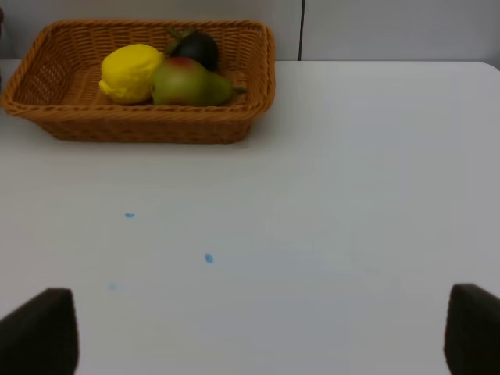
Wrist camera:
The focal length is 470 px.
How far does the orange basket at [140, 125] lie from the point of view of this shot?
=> 516 millimetres.
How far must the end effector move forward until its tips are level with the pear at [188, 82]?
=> 416 millimetres.
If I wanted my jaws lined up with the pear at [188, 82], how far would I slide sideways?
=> Left 68 millimetres.
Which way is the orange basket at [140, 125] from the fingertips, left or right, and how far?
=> Left 122 millimetres.
